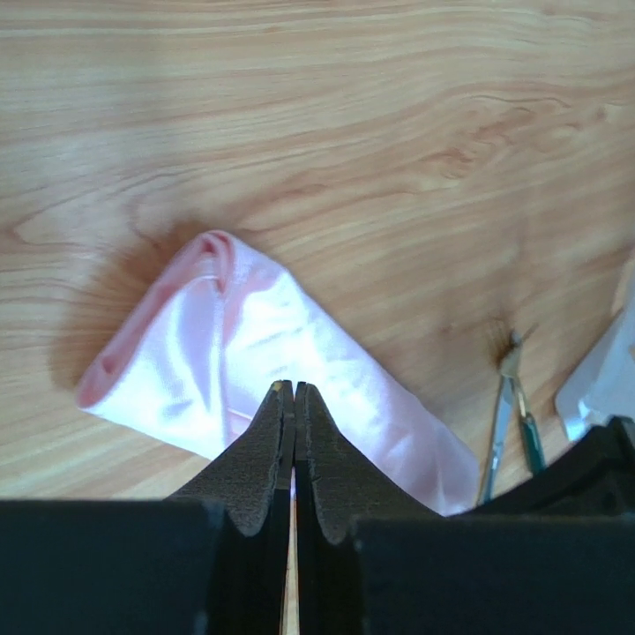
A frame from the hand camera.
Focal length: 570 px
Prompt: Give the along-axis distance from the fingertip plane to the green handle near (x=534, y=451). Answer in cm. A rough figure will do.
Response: Estimated 14cm.

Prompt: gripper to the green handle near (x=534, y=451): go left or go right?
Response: Going by the photo, right.

